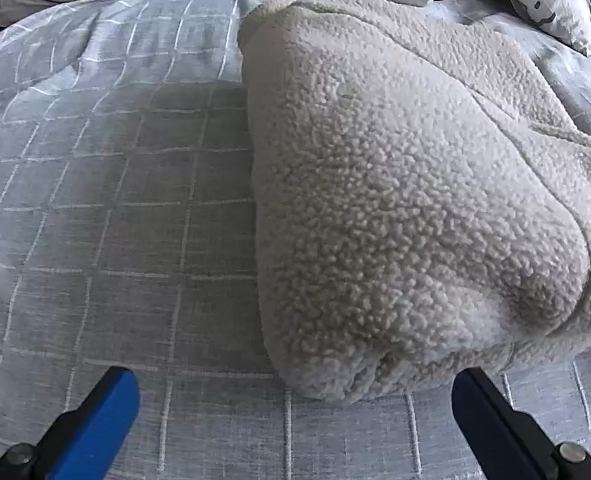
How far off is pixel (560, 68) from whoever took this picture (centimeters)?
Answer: It's 47.1cm away.
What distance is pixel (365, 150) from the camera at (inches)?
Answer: 6.1in.
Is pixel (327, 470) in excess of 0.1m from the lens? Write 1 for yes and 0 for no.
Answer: 1
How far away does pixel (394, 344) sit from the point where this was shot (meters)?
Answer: Depth: 0.124m.
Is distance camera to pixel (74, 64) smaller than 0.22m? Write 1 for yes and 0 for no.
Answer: 0
